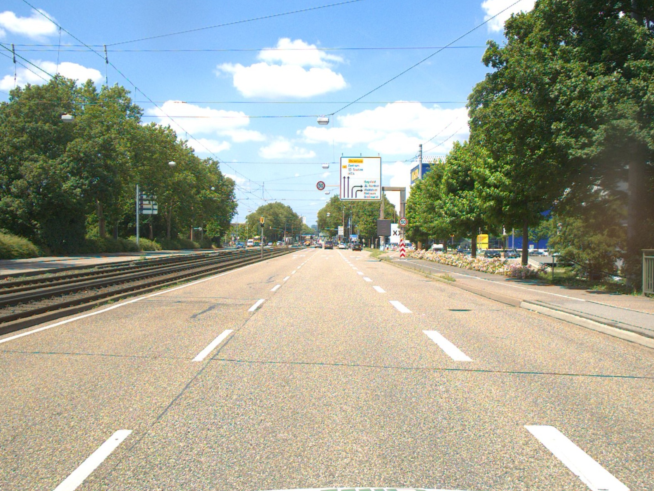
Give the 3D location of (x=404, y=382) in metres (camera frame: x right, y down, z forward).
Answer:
(0.79, 1.34, 6.83)

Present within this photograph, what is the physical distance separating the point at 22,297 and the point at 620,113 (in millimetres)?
16093

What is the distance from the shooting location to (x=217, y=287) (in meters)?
19.4

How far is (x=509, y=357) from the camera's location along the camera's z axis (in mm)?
8317

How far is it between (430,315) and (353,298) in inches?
161

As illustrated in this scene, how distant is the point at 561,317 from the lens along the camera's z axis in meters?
13.1

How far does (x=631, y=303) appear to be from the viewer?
14.4m

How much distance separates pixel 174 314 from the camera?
41.4 ft

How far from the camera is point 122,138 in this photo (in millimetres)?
64190

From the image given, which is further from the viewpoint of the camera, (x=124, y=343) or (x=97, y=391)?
(x=124, y=343)

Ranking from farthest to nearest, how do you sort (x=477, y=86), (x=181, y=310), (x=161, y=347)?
(x=477, y=86) > (x=181, y=310) > (x=161, y=347)

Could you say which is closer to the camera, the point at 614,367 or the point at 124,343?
the point at 614,367

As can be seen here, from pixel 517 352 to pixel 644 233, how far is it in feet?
38.1

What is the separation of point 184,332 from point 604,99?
12204 millimetres

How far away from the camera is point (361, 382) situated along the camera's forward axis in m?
6.86

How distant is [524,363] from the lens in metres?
7.96

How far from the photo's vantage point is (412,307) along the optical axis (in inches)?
573

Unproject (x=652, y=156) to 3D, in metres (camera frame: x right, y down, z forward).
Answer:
(9.66, -2.52, 19.67)

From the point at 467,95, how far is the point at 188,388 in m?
21.0

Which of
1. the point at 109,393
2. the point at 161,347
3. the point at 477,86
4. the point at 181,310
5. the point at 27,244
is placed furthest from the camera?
the point at 27,244

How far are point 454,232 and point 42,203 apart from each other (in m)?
33.1

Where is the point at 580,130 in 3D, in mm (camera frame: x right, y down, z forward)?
(6927, -2996, 18083)

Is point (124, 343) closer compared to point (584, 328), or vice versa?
point (124, 343)
